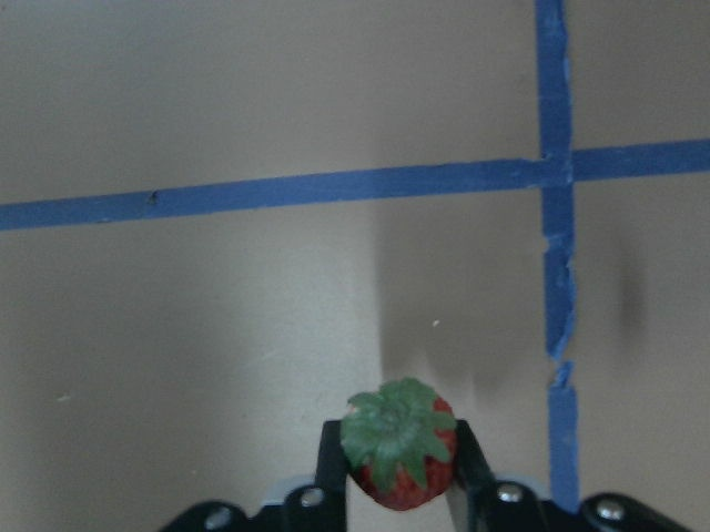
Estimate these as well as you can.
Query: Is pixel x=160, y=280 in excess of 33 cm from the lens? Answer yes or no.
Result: No
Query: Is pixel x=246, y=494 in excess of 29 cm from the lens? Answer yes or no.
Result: No
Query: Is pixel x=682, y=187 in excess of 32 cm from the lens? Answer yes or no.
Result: No
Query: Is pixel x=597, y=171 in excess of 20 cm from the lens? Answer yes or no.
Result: No
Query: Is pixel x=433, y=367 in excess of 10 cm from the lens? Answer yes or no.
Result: Yes
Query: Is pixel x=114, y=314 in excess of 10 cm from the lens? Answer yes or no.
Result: Yes
